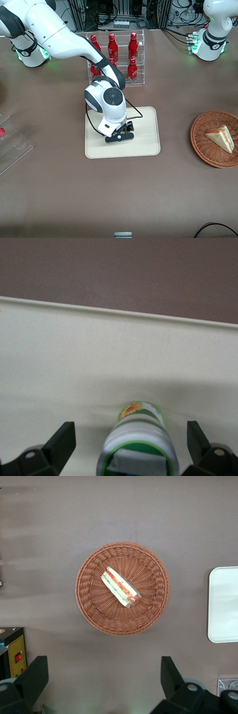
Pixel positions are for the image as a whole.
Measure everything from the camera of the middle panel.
1. Which way and how far, horizontally and vertically, to line the fingers up with the tray seen at column 58, row 362, in mm? Roughly is fine. Count right and down as positive.
(-82, -41)
2. how much further does the gripper need to advance to be level with the tray seen at column 58, row 362
I need it in mm. Roughly is fine.
53
